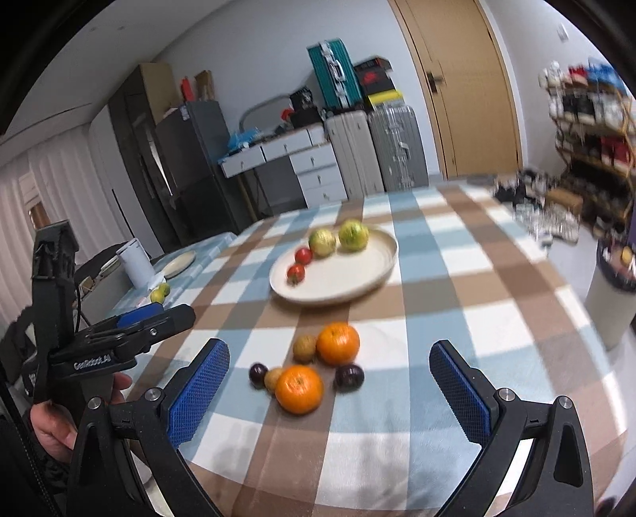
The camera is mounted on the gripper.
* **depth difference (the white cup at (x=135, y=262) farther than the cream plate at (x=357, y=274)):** 0.56 metres
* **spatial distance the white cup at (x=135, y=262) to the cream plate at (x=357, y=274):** 1.13 metres
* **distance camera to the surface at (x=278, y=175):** 2.28 metres
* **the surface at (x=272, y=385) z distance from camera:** 0.21 metres
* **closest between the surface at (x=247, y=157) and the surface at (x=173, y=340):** the surface at (x=173, y=340)
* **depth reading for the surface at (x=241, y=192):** 2.18 metres
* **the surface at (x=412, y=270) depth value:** 0.33 metres
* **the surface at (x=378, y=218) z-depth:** 0.51 metres
